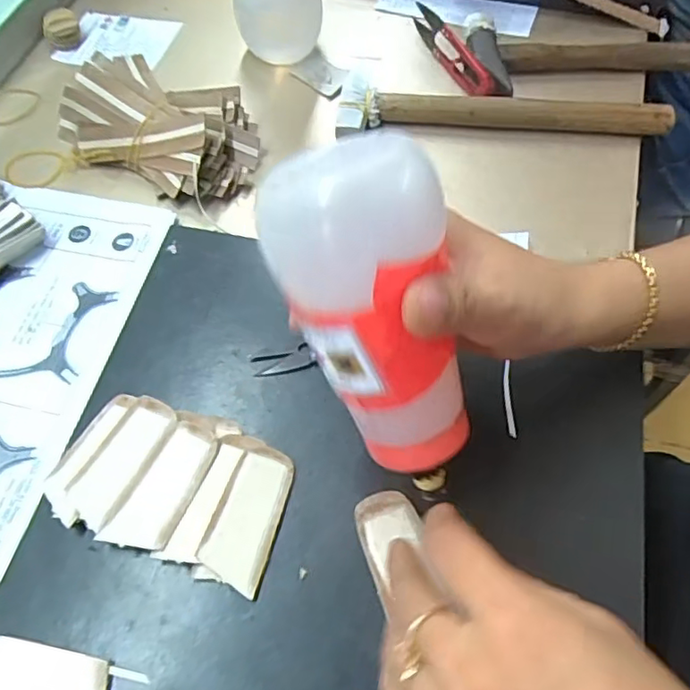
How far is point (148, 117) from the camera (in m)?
0.422
